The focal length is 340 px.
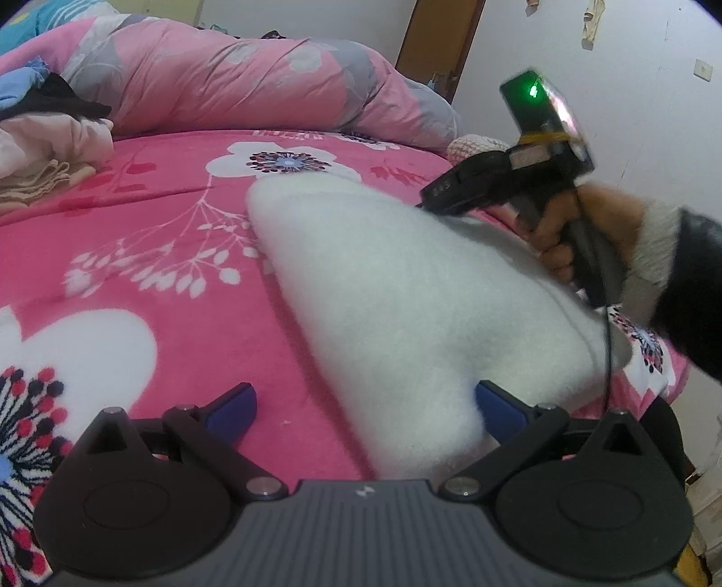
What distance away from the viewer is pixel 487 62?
1.451m

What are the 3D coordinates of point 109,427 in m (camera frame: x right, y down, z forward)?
(-0.074, 0.034, 0.073)

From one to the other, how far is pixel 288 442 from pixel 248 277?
0.126m

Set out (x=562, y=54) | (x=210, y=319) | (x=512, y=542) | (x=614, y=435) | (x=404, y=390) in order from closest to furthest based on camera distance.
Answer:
(x=512, y=542)
(x=614, y=435)
(x=404, y=390)
(x=210, y=319)
(x=562, y=54)

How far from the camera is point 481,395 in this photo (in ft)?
0.415

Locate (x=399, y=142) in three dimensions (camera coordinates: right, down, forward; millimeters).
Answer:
(103, -489, 891)

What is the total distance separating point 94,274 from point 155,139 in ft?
1.391

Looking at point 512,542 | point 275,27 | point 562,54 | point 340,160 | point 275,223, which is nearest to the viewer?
point 512,542

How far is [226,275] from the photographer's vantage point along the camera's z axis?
218mm

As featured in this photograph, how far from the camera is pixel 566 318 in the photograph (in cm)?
18.6

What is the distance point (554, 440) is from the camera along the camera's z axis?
0.256 ft

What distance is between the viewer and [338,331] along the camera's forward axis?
144mm

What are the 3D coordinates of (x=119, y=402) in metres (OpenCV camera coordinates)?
(-0.113, 0.042, 0.121)

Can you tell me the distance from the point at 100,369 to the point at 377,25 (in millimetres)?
2825

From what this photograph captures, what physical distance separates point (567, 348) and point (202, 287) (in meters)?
0.225

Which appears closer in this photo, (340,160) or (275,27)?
(340,160)

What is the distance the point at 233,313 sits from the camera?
0.623ft

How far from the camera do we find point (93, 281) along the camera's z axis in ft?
0.577

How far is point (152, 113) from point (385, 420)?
0.637 meters

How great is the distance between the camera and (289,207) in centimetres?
21.6

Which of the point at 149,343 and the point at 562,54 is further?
the point at 562,54

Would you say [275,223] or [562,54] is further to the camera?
[562,54]

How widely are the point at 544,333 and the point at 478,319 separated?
0.046 meters
